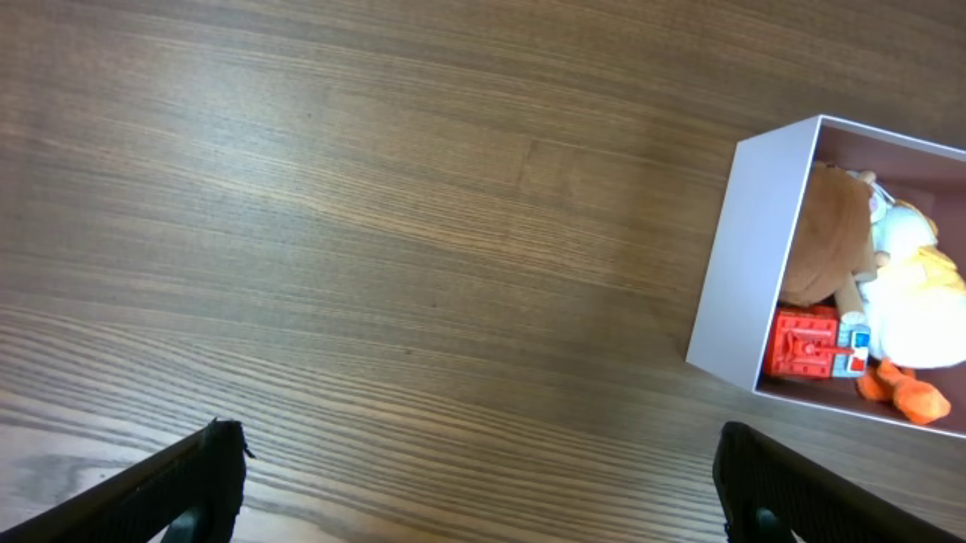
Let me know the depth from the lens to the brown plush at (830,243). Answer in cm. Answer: 33.1 centimetres
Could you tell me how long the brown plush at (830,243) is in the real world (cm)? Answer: 9.2 centimetres
